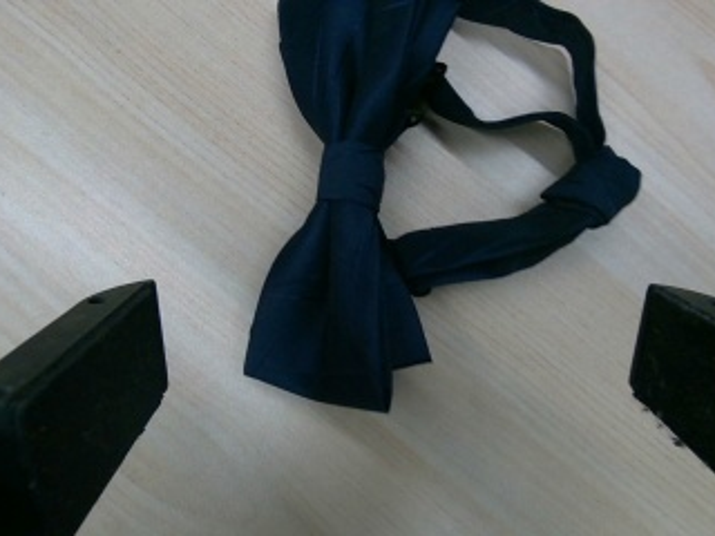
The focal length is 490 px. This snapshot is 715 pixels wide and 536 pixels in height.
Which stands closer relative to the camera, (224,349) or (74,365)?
(74,365)

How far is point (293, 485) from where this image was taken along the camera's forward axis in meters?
0.15

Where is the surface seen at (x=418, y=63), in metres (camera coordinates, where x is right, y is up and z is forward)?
(0.017, 0.056, 0.133)

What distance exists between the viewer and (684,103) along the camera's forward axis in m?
0.15

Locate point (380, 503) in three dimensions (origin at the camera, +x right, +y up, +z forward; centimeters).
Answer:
(0.8, -7.5, 15.4)

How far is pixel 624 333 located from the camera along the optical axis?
15.5 centimetres

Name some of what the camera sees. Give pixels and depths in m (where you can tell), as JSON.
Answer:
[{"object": "worktop", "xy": [50, 135], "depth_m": 0.151}, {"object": "navy bow tie", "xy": [356, 224]}]

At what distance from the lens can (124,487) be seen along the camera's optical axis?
15.2 cm

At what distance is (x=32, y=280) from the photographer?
0.15 meters

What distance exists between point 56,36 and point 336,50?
9.1cm

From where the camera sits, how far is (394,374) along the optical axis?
0.15m

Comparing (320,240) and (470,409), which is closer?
(320,240)

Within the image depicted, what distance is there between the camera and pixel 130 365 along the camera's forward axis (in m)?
0.08

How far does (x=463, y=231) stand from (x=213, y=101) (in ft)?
0.29

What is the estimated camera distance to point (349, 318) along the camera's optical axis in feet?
0.41

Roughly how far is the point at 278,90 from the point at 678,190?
131 millimetres

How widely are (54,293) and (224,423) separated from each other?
0.07m

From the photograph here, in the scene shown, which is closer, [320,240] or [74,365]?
[74,365]
